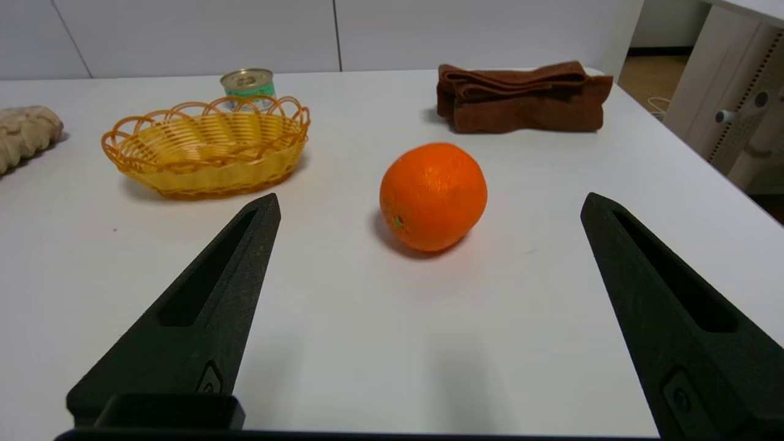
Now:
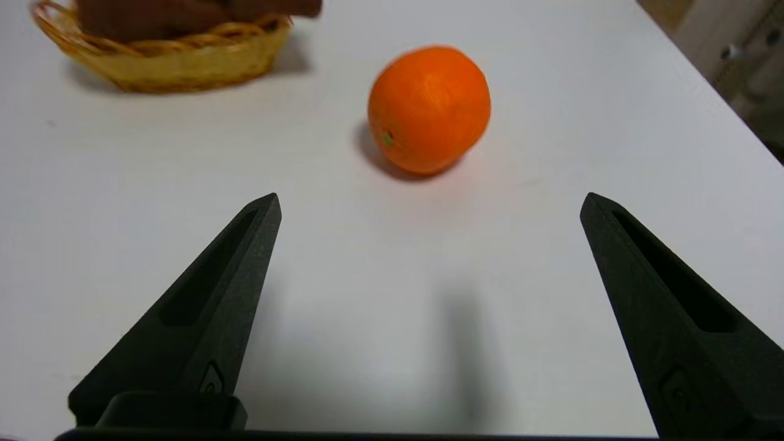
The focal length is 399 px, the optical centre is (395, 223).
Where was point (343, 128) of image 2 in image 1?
[358, 217]
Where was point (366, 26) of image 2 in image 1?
[375, 127]
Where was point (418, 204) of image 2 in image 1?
[429, 281]
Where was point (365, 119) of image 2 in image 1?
[378, 208]
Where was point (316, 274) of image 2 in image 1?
[338, 353]
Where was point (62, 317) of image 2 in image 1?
hidden
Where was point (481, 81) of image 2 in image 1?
[476, 169]
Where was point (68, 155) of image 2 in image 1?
[118, 258]
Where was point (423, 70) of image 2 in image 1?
[423, 163]
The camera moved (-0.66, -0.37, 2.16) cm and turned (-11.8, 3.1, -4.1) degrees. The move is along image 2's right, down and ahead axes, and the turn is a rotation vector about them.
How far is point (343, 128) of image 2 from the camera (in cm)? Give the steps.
Match in image 1: (358, 217)
Lens distortion: small
Corrected for the turn = (358, 217) rotated by (11.8, -3.1, 4.1) degrees = (338, 130)
Parallax in x = 338 - 343 = -5 px, too small to triangulate
Depth by eye: about 29.8 cm
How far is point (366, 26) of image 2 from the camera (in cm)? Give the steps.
Match in image 1: (375, 127)
Lens distortion: small
Corrected for the turn = (375, 127) rotated by (11.8, -3.1, 4.1) degrees = (361, 31)
Parallax in x = 361 - 366 = -5 px, too small to triangulate
Depth by eye: about 40.5 cm
